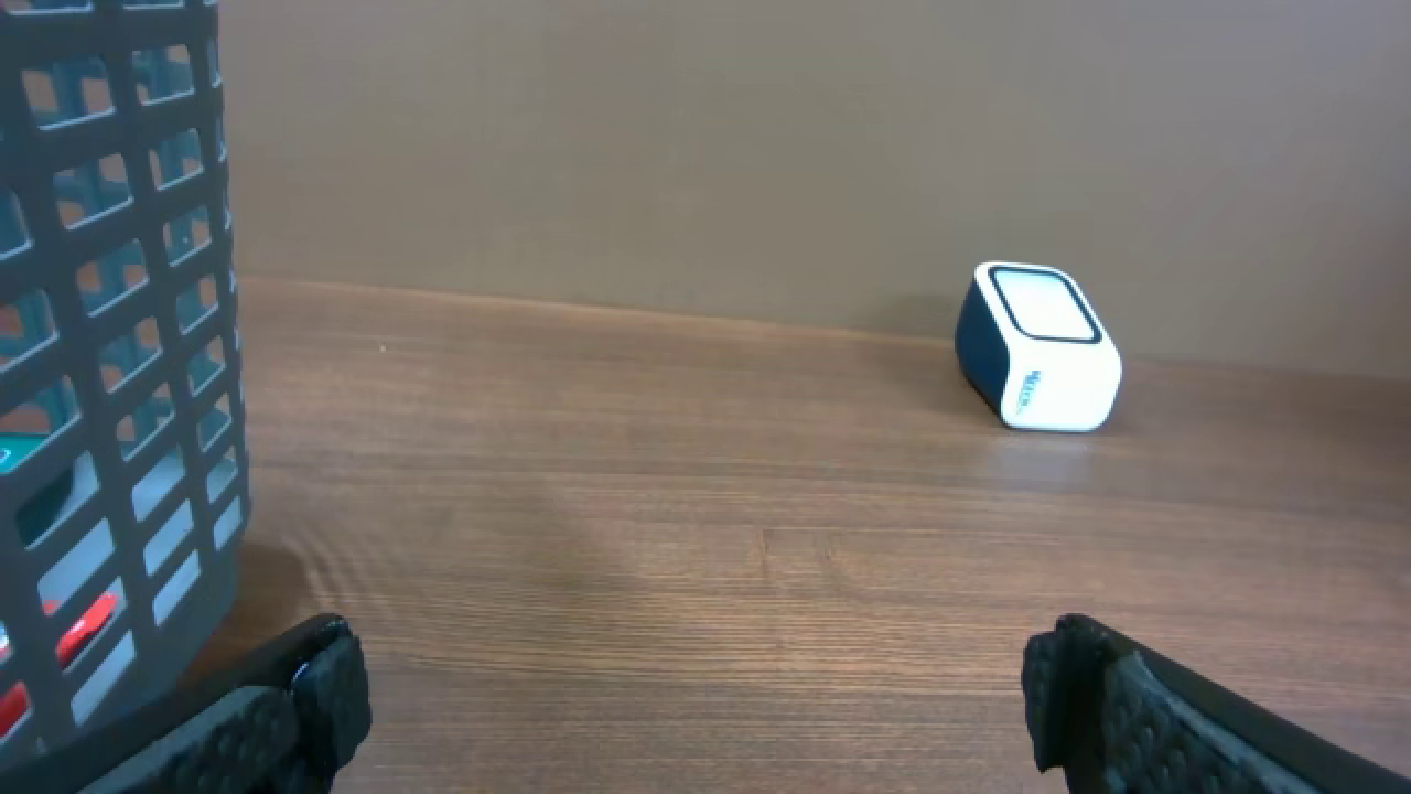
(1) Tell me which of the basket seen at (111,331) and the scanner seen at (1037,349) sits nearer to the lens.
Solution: the basket
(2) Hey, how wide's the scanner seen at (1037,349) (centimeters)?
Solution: 11.6 cm
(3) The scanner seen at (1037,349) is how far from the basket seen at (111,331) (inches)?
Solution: 19.8 in
